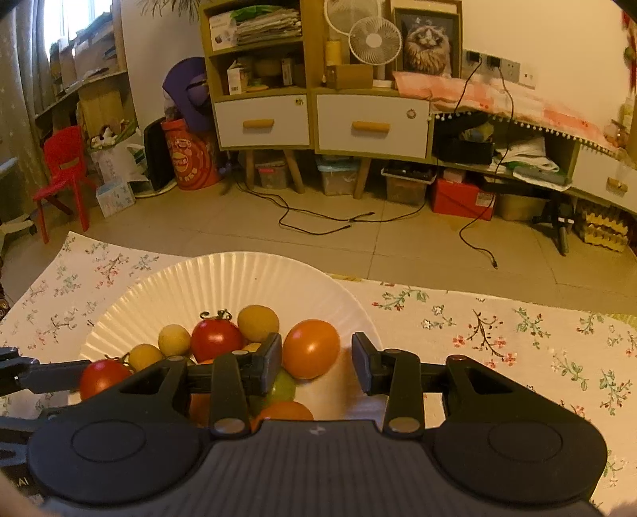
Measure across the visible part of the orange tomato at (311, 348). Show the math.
True size ≈ 3.4 cm
Endpoints: (311, 319), (311, 378)
Size in pixels = 378 - 319 = 59 px
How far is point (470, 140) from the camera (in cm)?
74.9
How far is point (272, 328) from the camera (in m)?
0.19
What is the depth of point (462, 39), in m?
0.72
